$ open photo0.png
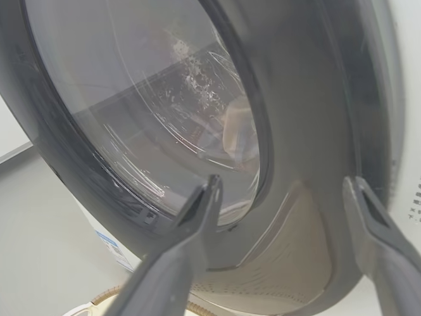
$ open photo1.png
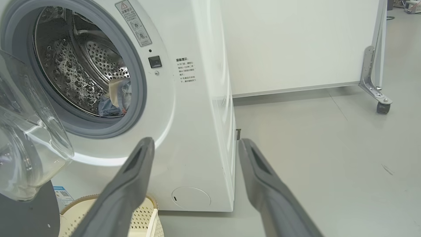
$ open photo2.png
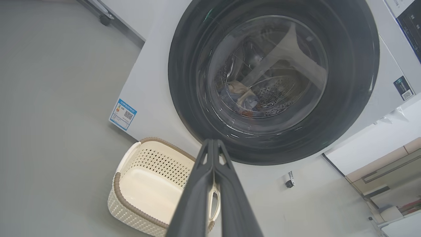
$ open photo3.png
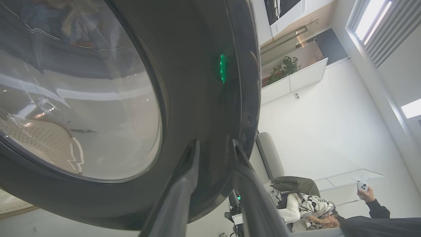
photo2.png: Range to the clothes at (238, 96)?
It's 47.2 centimetres away.

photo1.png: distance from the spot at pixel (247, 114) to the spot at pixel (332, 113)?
Straight line: 33.0 centimetres.

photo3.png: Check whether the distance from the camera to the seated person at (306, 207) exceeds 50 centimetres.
yes

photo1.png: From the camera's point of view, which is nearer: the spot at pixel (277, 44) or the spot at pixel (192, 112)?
The spot at pixel (192, 112) is in front.

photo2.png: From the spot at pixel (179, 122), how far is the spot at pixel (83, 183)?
Straight line: 28.0 centimetres.

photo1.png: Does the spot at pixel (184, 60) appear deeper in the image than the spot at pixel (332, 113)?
no

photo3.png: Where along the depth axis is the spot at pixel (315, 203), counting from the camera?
That's 122.1 centimetres.

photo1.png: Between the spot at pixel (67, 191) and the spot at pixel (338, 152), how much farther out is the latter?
Looks like 14.2 centimetres.

